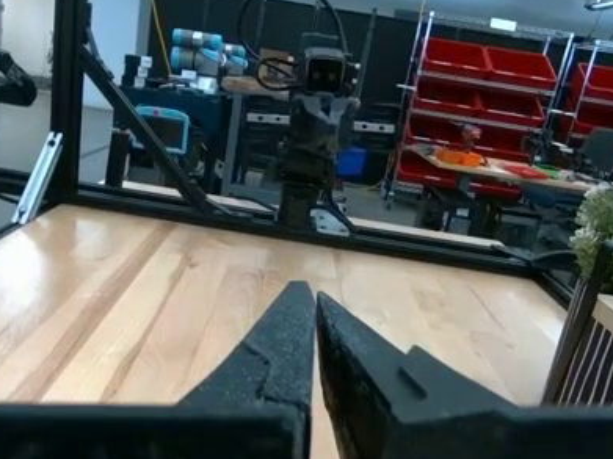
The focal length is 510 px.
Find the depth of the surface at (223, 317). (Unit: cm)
I'd say 50 cm.
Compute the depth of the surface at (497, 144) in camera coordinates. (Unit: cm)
339 cm, roughly.
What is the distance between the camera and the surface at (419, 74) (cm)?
About 330 cm from the camera.
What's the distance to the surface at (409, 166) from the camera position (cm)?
Its depth is about 332 cm.
